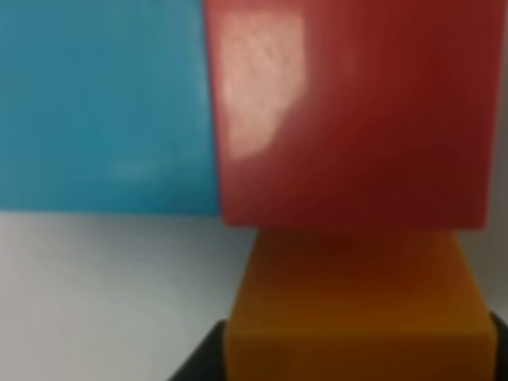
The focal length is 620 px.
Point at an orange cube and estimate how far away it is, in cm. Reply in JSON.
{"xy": [358, 343], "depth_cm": 10.4}
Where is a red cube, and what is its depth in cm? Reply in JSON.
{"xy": [353, 87], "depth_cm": 9.0}
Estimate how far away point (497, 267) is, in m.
0.148
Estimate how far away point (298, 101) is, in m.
0.091
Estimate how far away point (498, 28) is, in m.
0.086
